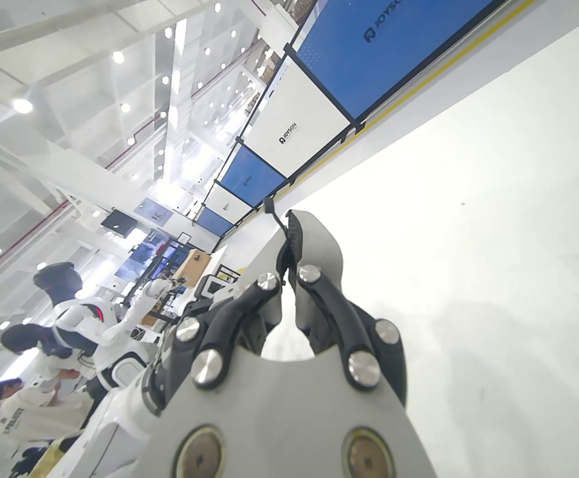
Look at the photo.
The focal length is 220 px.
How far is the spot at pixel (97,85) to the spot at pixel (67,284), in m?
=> 5.84
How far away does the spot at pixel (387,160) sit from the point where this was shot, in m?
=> 0.41
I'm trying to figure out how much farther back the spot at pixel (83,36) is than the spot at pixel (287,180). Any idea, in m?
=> 0.85
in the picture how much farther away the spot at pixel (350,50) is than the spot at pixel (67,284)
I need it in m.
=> 0.55
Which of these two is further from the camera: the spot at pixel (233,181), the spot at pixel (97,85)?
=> spot at pixel (97,85)
